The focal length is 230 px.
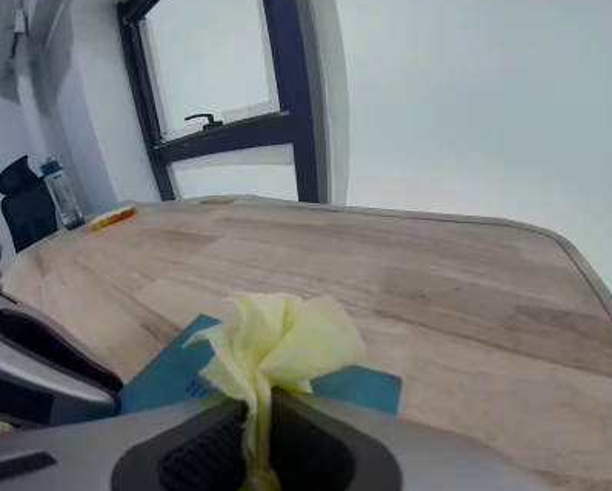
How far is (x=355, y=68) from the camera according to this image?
0.637 meters

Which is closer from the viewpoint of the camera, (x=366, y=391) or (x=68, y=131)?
(x=366, y=391)

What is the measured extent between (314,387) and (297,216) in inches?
11.51

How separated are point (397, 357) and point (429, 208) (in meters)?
0.703

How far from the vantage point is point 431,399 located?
0.354 feet

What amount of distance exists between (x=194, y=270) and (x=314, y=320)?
19.2cm

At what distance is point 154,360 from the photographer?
0.398 feet

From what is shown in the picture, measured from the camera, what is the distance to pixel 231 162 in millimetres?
937

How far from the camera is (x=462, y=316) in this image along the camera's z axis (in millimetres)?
164

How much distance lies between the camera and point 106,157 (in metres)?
0.883

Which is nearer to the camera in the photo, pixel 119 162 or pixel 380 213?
pixel 380 213

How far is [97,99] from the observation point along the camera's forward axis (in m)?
0.781

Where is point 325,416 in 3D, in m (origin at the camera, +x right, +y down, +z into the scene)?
(0.009, 0.059, 0.069)

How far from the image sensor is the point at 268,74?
739 millimetres

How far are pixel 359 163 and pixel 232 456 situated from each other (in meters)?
0.818

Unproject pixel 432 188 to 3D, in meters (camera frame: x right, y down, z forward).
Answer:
(0.390, -0.178, 0.695)

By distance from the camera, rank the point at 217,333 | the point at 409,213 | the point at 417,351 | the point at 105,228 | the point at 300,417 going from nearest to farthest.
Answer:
the point at 300,417 → the point at 217,333 → the point at 417,351 → the point at 409,213 → the point at 105,228

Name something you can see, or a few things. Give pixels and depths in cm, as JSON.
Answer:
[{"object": "notebook", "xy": [369, 385], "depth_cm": 10.3}, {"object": "cloth", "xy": [280, 340], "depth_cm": 10.2}]
